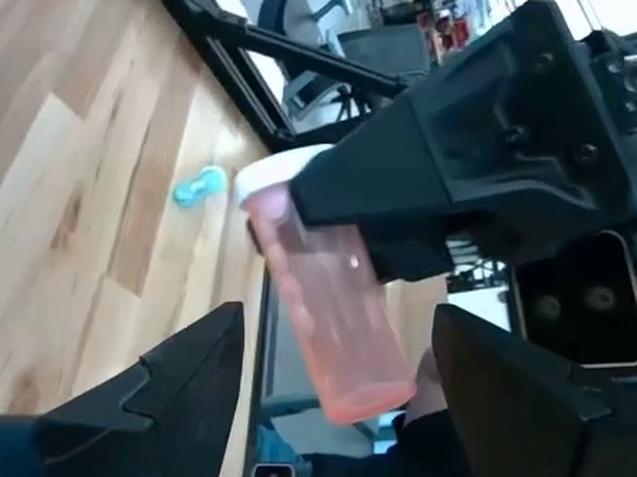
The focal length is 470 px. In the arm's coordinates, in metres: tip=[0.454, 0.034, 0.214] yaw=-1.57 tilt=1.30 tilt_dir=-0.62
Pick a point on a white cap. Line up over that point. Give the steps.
White cap: pixel (275, 170)
Where the gripper would land: (329, 329)
Gap right in the image ≈ -0.022 m
Gap up in the image ≈ 0.034 m
Image right, in the arm's axes = (cos(yaw), sin(yaw)) = (cos(-1.57), sin(-1.57)) = (0.001, -1.000)
Image up, in the arm's axes = (-sin(yaw), cos(yaw)) = (1.000, 0.001)
Move = gap right × image right + gap up × image up = -0.022 × (0.001, -1.000) + 0.034 × (1.000, 0.001) = (0.034, 0.022) m
Goal = tip + move = (0.454, 0.034) + (0.034, 0.022) = (0.488, 0.056) m
Length of the move = √(0.034² + 0.022²) = 0.040 m
Lined up to begin with (within 0.02 m)? 0.040 ≥ 0.02, so no
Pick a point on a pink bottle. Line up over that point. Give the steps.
Pink bottle: pixel (332, 292)
Where the gripper would land: (329, 329)
Gap right in the image ≈ -0.001 m
Gap up in the image ≈ 0.009 m
Image right, in the arm's axes = (cos(yaw), sin(yaw)) = (cos(-1.57), sin(-1.57)) = (0.001, -1.000)
Image up, in the arm's axes = (-sin(yaw), cos(yaw)) = (1.000, 0.001)
Move = gap right × image right + gap up × image up = -0.001 × (0.001, -1.000) + 0.009 × (1.000, 0.001) = (0.009, 0.001) m
Goal = tip + move = (0.454, 0.034) + (0.009, 0.001) = (0.463, 0.035) m
Length of the move = √(0.009² + 0.001²) = 0.009 m
Lined up to begin with (within 0.02 m)? 0.009 < 0.02, so yes
